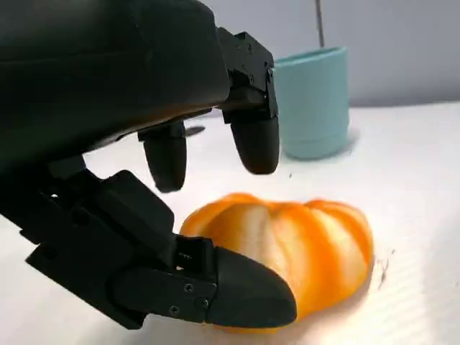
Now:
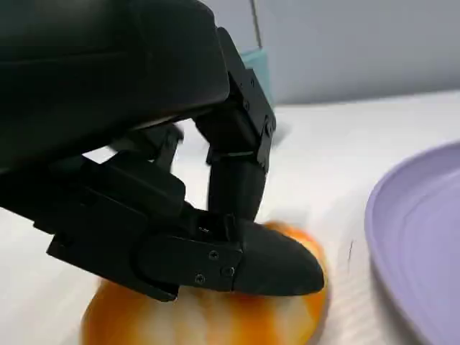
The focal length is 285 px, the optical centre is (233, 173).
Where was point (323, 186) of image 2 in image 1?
[426, 200]
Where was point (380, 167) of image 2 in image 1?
out of view
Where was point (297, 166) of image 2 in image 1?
[383, 175]
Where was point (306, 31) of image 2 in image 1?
[376, 29]
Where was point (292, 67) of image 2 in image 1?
[356, 68]
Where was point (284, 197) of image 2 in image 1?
[380, 210]
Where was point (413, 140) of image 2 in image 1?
out of view
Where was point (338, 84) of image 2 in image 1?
[409, 86]
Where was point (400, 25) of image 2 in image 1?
out of view
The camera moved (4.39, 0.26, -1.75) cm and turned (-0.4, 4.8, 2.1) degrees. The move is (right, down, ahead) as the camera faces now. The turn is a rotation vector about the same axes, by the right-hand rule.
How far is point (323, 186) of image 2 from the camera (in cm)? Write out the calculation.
In image 1: (426, 200)
Lens distortion: small
With the camera's turn undone = (426, 200) rotated by (0.4, -4.8, -2.1) degrees = (394, 190)
Parallax in x = 394 − 323 = 71 px
Pixels from centre = 394 − 233 = 161 px
Depth = (focal length × move right − pixels from centre × move ahead) / parallax = (285 × 4.39 − 161 × (-1.75)) / 71 = (1251.15 − (-281.75)) / 71 = 1532.9 / 71 = 21.6 cm
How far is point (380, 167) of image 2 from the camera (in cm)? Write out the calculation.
In image 1: out of view, so can't triangulate
Estimated depth ≈ 21.8 cm
